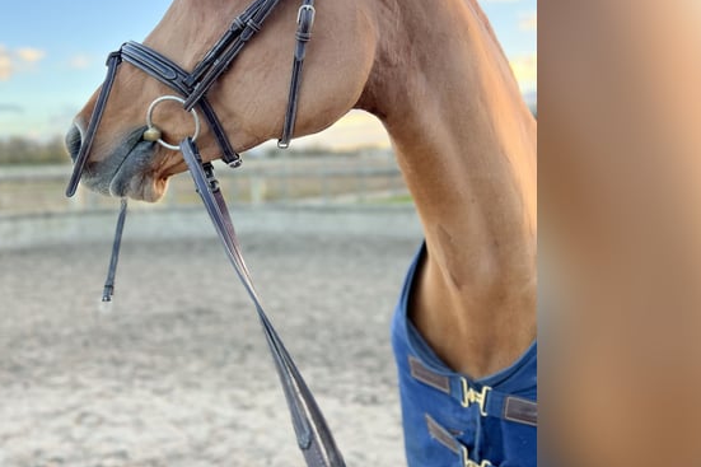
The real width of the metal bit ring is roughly eight centimetres.
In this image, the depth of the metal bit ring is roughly ninety-seven centimetres.
